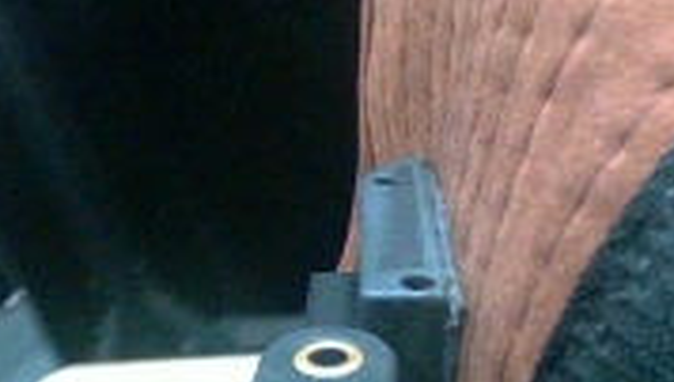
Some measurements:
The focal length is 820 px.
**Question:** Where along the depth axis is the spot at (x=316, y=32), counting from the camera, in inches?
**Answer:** Around 56.8in.

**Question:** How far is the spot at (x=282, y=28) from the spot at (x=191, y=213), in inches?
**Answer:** Looks like 17.8in.

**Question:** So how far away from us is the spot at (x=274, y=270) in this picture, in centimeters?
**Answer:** That's 168.8cm.

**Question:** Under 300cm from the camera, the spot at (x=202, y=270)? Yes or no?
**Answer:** Yes

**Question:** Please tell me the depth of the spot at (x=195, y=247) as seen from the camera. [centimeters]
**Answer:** Maybe 171.8cm.

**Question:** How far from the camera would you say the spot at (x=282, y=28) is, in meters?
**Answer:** The camera is 1.460m from the spot at (x=282, y=28).

